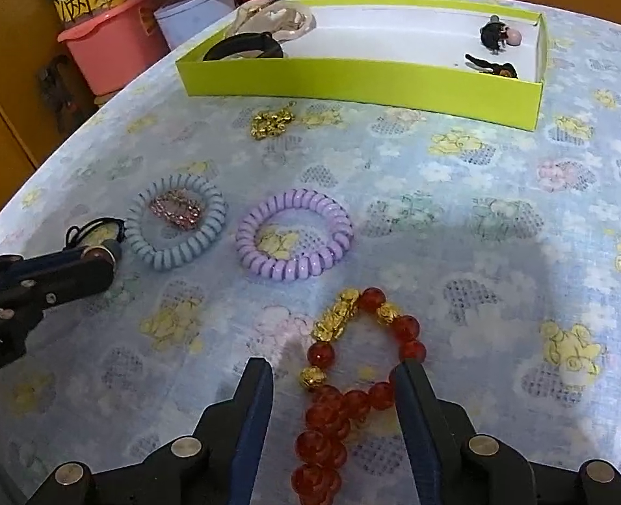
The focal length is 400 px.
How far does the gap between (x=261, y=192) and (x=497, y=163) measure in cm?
12.6

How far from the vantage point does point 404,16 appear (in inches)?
12.57

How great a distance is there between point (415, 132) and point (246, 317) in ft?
0.466

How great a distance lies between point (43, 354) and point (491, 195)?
241 mm

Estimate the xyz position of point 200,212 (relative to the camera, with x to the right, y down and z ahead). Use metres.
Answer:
(-0.059, -0.022, 0.210)

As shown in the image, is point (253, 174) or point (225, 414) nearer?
point (225, 414)

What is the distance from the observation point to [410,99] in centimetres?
23.0

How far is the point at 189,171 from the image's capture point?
24.0cm

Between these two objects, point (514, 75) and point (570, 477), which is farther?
point (514, 75)

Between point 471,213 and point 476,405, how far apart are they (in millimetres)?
89

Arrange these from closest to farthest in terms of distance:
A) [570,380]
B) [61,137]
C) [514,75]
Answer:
[570,380] < [514,75] < [61,137]

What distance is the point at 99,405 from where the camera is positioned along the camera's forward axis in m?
0.147

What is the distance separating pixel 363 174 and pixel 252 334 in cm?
10.0

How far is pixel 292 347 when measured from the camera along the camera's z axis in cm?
14.9

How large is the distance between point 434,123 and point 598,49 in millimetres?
234

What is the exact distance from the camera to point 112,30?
72.8 centimetres

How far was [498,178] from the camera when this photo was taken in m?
0.184

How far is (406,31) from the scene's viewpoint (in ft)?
1.061

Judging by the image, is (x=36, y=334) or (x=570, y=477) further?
(x=36, y=334)

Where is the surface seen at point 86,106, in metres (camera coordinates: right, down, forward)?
(-0.572, -0.374, 0.855)

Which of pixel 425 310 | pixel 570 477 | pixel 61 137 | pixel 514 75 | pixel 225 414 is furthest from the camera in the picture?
pixel 61 137

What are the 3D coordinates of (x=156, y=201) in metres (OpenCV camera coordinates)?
(-0.085, -0.028, 0.207)

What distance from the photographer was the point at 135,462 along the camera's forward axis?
0.128m
